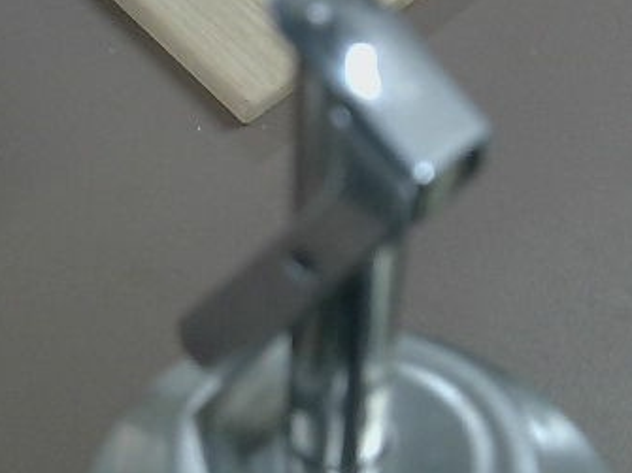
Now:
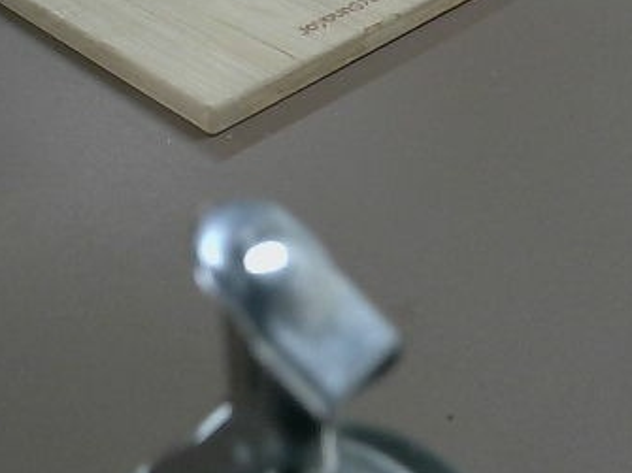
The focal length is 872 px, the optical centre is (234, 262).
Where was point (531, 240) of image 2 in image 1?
[562, 296]
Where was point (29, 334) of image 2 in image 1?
[86, 400]
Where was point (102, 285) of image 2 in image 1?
[152, 336]
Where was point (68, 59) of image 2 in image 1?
out of view
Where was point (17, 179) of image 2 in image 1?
[39, 175]
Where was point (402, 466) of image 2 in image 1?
on the gripper
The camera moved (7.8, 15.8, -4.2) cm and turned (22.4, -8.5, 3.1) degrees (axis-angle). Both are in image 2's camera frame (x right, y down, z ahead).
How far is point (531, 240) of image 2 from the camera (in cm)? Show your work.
Same point in image 1: (562, 296)
Lens distortion: small
With the camera's turn undone = (562, 296) rotated by (-22.4, 8.5, -3.1) degrees = (775, 653)
Disparity in y = 653 - 240 = 413 px
Pixels from centre = 653 - 262 = 391 px
Depth = (focal length * move down - pixels from centre * move ahead) / disparity = (872 * 15.8 - 391 * (-4.2)) / 413 = (13777.6 - (-1642.2)) / 413 = 15419.8 / 413 = 37.3 cm
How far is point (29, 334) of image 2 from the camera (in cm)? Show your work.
Same point in image 1: (86, 400)
Lens distortion: small
With the camera's turn undone = (86, 400) rotated by (-22.4, 8.5, -3.1) degrees = (225, 795)
Disparity in y = 795 - 334 = 461 px
Pixels from centre = 795 - 262 = 533 px
Depth = (focal length * move down - pixels from centre * move ahead) / disparity = (872 * 15.8 - 533 * (-4.2)) / 461 = (13777.6 - (-2238.6)) / 461 = 16016.2 / 461 = 34.7 cm
